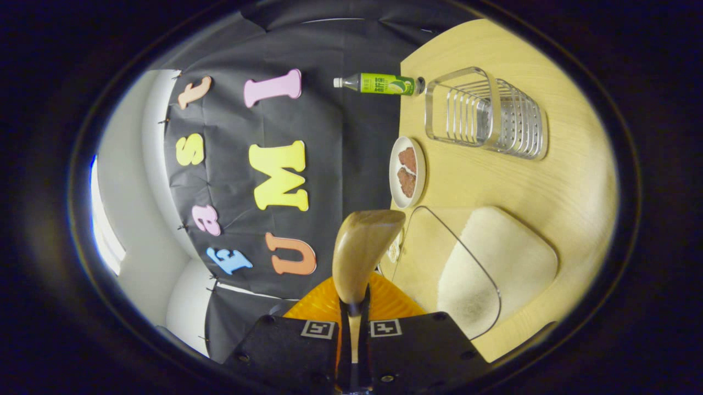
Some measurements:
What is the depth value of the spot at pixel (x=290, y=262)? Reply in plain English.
Measured from the camera, the spot at pixel (x=290, y=262) is 87.8 centimeters away.
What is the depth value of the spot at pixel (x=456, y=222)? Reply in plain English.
Measured from the camera, the spot at pixel (x=456, y=222) is 27.1 centimeters away.
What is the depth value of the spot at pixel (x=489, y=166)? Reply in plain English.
Measured from the camera, the spot at pixel (x=489, y=166) is 18.7 centimeters away.
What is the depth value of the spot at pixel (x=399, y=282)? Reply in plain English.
Measured from the camera, the spot at pixel (x=399, y=282) is 53.4 centimeters away.
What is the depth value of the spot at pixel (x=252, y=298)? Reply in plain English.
Measured from the camera, the spot at pixel (x=252, y=298) is 86.1 centimeters away.
